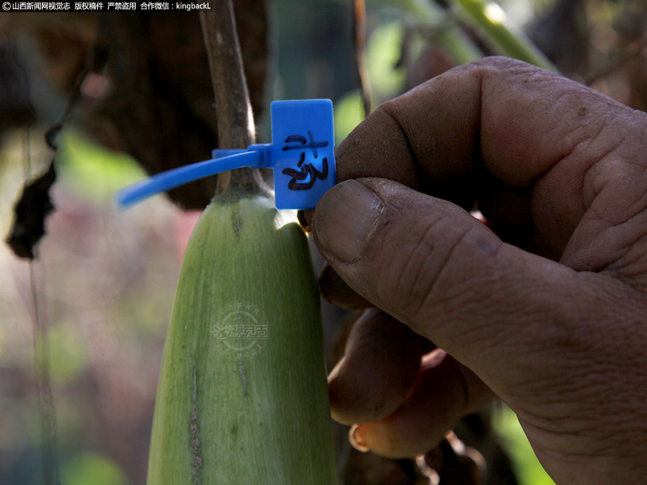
### What is the distance between the camera and point (x=554, y=370)? Use millimetres. Format: JSON
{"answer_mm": 178}

### How far does the camera sit from the blue plastic tag seen at (x=282, y=155)? Use millimetres. Format: JSON
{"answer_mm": 200}

### What distance is point (x=365, y=373) from the camera at? Use millimetres. Format: JSON
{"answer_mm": 247}

### So how far away from us is point (x=616, y=141) in this picture? Use millimetres. Format: JSON
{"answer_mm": 199}

### In this picture, how far from the camera is point (x=316, y=185)? Use millimetres. Format: JSON
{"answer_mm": 204}

